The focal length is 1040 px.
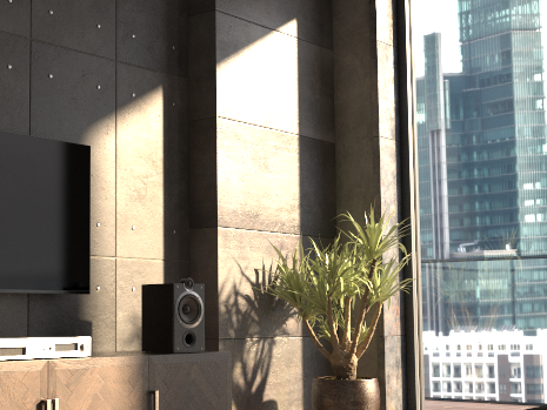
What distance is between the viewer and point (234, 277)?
5670 mm

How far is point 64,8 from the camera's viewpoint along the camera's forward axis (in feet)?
16.5

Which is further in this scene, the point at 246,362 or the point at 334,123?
the point at 334,123

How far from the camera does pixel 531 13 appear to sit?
6.23 metres

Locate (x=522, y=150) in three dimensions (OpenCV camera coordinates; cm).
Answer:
(143, -31, 619)

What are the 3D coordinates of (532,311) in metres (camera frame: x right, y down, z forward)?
(1.46, 0.61, 6.08)

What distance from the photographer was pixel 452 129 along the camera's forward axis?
646 cm

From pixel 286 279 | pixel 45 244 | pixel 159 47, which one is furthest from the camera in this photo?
pixel 286 279

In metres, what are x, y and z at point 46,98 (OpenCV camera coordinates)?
(-1.08, -0.51, 4.89)

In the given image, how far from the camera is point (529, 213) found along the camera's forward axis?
20.1 ft

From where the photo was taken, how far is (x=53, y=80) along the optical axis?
4.93m

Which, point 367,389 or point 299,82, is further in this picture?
point 299,82

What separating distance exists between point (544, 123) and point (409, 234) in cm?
102

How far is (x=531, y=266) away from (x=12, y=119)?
3.10 metres

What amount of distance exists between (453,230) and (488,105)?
775mm

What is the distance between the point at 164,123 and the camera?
18.3ft

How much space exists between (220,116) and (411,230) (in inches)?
61.0

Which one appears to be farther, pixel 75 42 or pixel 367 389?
pixel 367 389

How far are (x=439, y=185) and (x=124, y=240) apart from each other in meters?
2.16

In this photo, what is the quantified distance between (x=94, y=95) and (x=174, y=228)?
34.7 inches

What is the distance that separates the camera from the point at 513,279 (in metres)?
6.16

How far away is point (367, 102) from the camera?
256 inches

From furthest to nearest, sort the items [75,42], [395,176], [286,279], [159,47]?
1. [395,176]
2. [286,279]
3. [159,47]
4. [75,42]
